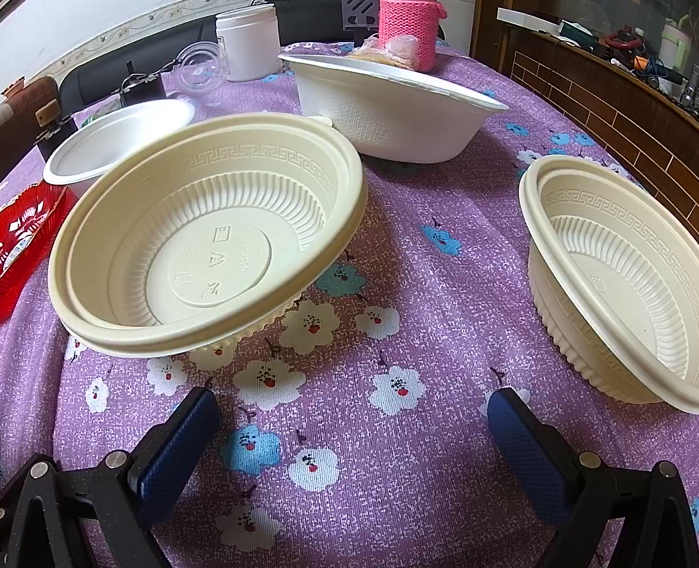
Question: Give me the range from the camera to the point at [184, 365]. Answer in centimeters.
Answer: ~12 centimeters

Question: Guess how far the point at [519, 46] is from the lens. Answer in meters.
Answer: ~0.84 meters

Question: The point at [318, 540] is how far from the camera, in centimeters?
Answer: ~8 centimeters

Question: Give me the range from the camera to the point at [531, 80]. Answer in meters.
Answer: ~0.84 meters

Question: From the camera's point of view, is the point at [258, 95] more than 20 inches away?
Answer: nope

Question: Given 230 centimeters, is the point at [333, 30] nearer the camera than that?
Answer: yep

